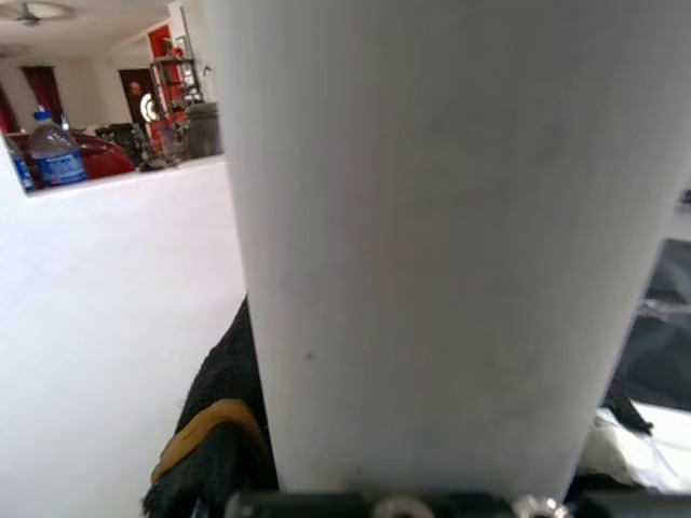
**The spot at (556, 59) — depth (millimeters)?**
About 38 mm.

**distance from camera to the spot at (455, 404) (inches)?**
It's roughly 2.1 in from the lens.

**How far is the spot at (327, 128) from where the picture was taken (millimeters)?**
Roughly 43 mm.

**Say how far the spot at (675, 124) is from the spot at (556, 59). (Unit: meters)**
~0.016 m

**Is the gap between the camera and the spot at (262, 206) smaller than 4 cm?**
no

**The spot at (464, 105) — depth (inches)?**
Around 1.5 in.

